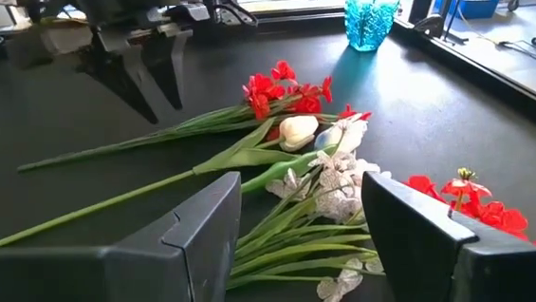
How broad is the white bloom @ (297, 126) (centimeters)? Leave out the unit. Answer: 3.3
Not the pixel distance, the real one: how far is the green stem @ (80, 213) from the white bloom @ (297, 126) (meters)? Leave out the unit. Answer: 0.205
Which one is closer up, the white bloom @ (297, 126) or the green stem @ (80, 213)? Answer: green stem
